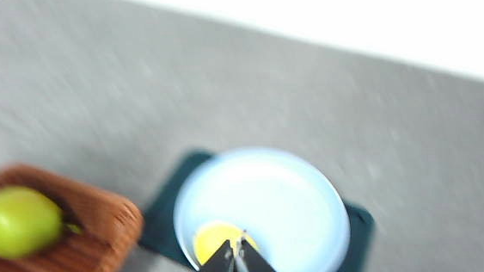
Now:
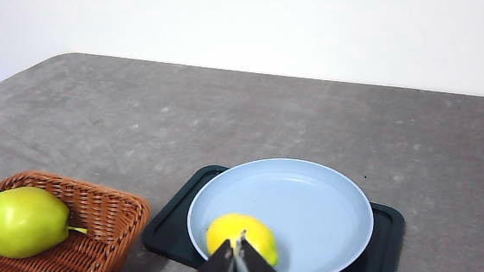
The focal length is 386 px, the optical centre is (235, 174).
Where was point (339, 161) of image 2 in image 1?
[320, 149]
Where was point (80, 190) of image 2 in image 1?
[70, 190]
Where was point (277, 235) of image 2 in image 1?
[256, 238]
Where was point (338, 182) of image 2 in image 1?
[318, 184]
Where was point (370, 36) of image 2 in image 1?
[364, 2]
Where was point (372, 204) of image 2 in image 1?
[346, 204]
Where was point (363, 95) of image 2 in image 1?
[350, 66]
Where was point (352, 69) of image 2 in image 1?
[341, 33]
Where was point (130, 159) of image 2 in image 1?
[114, 136]
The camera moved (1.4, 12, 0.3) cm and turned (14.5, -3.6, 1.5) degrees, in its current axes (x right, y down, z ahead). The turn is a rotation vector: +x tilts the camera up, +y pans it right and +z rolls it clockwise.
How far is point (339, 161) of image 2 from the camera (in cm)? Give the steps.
In image 1: (320, 149)
Lens distortion: small
Corrected for the turn = (320, 149) rotated by (-14.5, 3.6, -1.5) degrees = (348, 245)
Shift in y = 245 - 161 = 84 px
Pixels from centre = 245 - 174 = 71 px
Depth = (focal length × move down - pixels from centre × move ahead) / shift = (386 × 12 - 71 × 0.3) / 84 = (4632 - 21.3) / 84 = 4610.7 / 84 = 54.9 cm
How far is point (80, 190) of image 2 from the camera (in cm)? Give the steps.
In image 1: (70, 190)
Lens distortion: small
Corrected for the turn = (70, 190) rotated by (-14.5, 3.6, -1.5) degrees = (93, 294)
Shift in y = 294 - 190 = 104 px
Pixels from centre = 294 - 174 = 120 px
Depth = (focal length × move down - pixels from centre × move ahead) / shift = (386 × 12 - 120 × 0.3) / 104 = (4632 - 36) / 104 = 4596 / 104 = 44.2 cm
